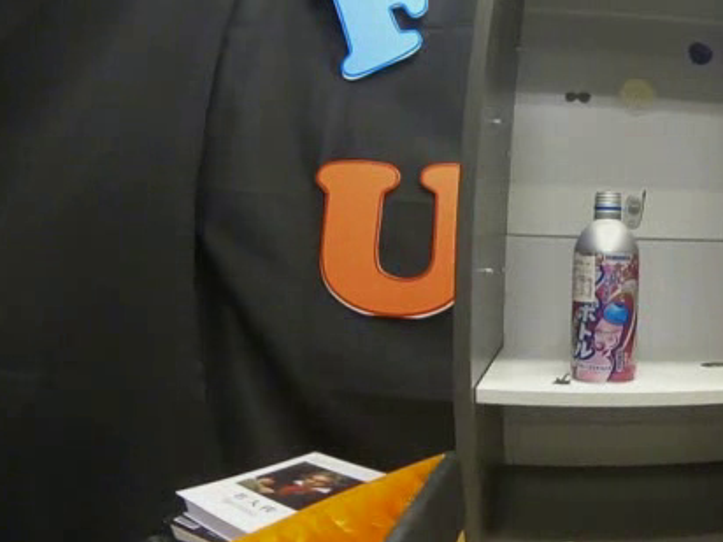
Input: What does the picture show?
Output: A metallic bottle with a colorful label stands on a white shelf, beside a dark curtain with blue and orange letters and some books below.
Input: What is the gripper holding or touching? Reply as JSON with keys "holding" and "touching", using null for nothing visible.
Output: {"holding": null, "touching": null}
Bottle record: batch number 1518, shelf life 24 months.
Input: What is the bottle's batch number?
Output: The bottle's batch number is 1518.
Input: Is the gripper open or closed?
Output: Can't tell, no gripper clearly visible
Input: distance camera the cabinet located at (651, 190)
No need to be exact. Use a full sentence.
Output: Measured from the camera, the cabinet located at (651, 190) is 25in away.
